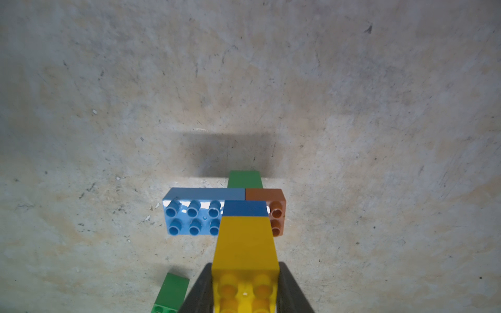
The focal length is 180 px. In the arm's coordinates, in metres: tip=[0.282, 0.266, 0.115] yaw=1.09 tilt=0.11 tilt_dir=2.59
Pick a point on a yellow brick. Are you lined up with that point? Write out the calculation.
Yellow brick: pixel (246, 269)
Where the gripper would land: (248, 266)
Error right in the image ≈ -0.002 m
Error up in the image ≈ 0.009 m
Image right, in the arm's axes = (cos(yaw), sin(yaw)) = (cos(1.09), sin(1.09)) = (0.462, 0.887)
Image up, in the arm's axes = (-sin(yaw), cos(yaw)) = (-0.887, 0.462)
Move = error right × image right + error up × image up = -0.002 × (0.462, 0.887) + 0.009 × (-0.887, 0.462) = (-0.009, 0.002) m
Target = tip + move = (0.282, 0.266) + (-0.009, 0.002) = (0.273, 0.268) m
Length of the move = √((-0.009)² + 0.002²) = 0.009 m
Lined up (within 0.02 m)? 0.009 < 0.02, so yes
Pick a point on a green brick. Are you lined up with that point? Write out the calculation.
Green brick: pixel (242, 178)
Where the gripper would land: (248, 266)
Error right in the image ≈ -0.006 m
Error up in the image ≈ 0.008 m
Image right, in the arm's axes = (cos(yaw), sin(yaw)) = (cos(1.09), sin(1.09)) = (0.462, 0.887)
Image up, in the arm's axes = (-sin(yaw), cos(yaw)) = (-0.887, 0.462)
Move = error right × image right + error up × image up = -0.006 × (0.462, 0.887) + 0.008 × (-0.887, 0.462) = (-0.010, -0.002) m
Target = tip + move = (0.282, 0.266) + (-0.010, -0.002) = (0.272, 0.264) m
Length of the move = √((-0.010)² + (-0.002)²) = 0.010 m
Lined up (within 0.02 m)? 0.010 < 0.02, so yes
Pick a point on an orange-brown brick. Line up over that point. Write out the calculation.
Orange-brown brick: pixel (272, 196)
Where the gripper would land: (248, 266)
Error right in the image ≈ 0.020 m
Error up in the image ≈ 0.008 m
Image right, in the arm's axes = (cos(yaw), sin(yaw)) = (cos(1.09), sin(1.09)) = (0.462, 0.887)
Image up, in the arm's axes = (-sin(yaw), cos(yaw)) = (-0.887, 0.462)
Move = error right × image right + error up × image up = 0.020 × (0.462, 0.887) + 0.008 × (-0.887, 0.462) = (0.002, 0.021) m
Target = tip + move = (0.282, 0.266) + (0.002, 0.021) = (0.284, 0.287) m
Length of the move = √(0.002² + 0.021²) = 0.021 m
Lined up before the move (within 0.02 m)? 0.021 ≥ 0.02, so no
